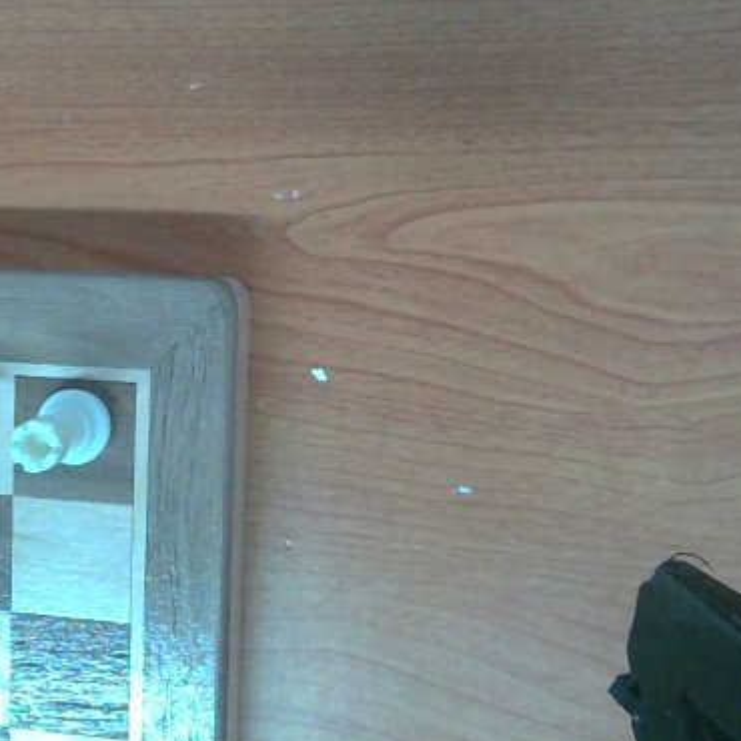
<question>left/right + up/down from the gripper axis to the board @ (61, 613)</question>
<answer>5.0 centimeters left, 7.8 centimeters down.</answer>
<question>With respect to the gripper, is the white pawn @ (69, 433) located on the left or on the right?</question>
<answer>Left.</answer>
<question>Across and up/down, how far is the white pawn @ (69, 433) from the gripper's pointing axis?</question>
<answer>4.4 centimeters left, 2.8 centimeters down.</answer>
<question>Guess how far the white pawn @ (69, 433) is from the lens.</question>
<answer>17.6 centimeters.</answer>
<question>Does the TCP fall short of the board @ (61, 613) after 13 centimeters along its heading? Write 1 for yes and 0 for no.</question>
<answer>0</answer>
